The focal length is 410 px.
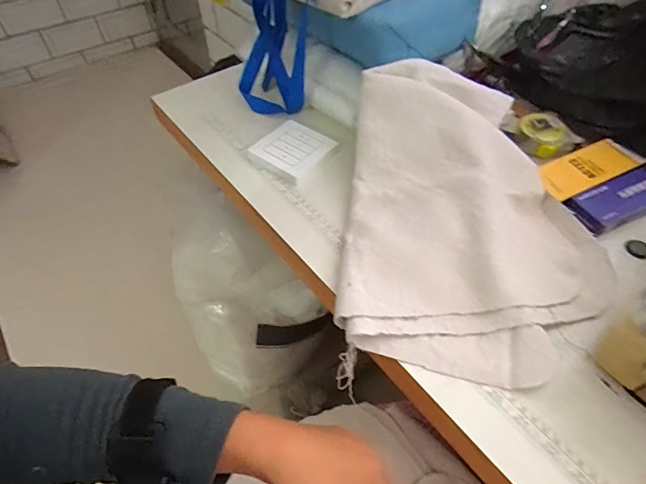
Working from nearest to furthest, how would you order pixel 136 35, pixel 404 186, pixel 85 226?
pixel 404 186 < pixel 85 226 < pixel 136 35

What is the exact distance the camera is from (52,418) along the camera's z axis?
264 mm

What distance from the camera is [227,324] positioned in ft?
2.81

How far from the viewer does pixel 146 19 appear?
7.387ft

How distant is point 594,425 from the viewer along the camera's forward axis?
322 millimetres

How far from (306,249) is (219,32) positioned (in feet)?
5.22

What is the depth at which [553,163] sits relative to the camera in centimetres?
48.6

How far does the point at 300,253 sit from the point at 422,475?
0.864 ft

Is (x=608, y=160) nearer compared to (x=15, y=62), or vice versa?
(x=608, y=160)

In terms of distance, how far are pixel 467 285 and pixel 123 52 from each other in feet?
8.52

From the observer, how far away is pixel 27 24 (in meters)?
1.95

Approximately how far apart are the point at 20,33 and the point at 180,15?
77.6cm

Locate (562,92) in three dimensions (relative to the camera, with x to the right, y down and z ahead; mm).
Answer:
(323, -202, 550)

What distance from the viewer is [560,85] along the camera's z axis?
55.1 centimetres

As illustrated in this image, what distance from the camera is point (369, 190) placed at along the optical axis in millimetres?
454

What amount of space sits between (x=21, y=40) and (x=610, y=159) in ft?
8.26

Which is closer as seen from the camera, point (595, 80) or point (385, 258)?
point (385, 258)

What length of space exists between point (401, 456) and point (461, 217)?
262 mm

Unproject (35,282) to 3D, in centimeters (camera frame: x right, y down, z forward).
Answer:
(-120.8, 16.9, 171.6)

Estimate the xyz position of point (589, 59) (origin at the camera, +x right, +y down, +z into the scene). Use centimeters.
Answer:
(34.2, -23.5, 52.4)

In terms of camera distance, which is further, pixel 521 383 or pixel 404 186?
pixel 404 186

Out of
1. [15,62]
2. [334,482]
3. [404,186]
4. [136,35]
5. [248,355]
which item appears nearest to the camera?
[334,482]

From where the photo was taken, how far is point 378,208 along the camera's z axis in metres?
0.44
